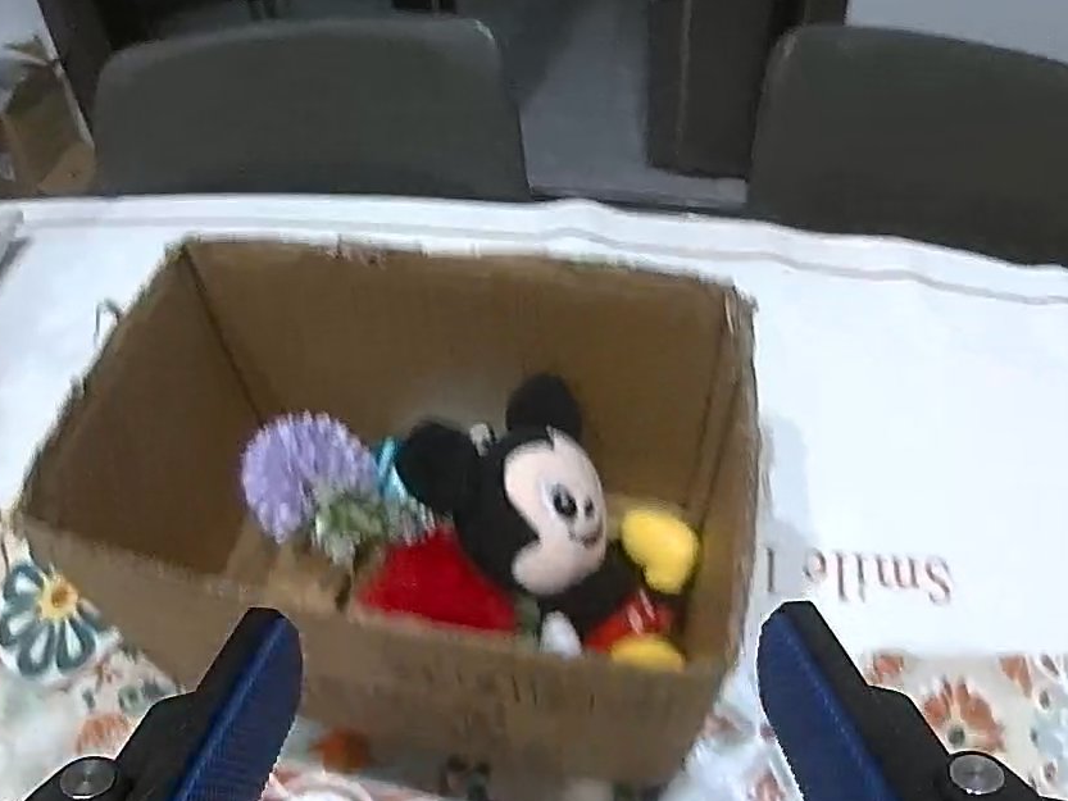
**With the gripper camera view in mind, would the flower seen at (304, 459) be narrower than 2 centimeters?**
no

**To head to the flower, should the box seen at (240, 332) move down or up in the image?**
down

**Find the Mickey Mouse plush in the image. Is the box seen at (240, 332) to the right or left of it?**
left

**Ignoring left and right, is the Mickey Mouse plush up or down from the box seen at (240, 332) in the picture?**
down

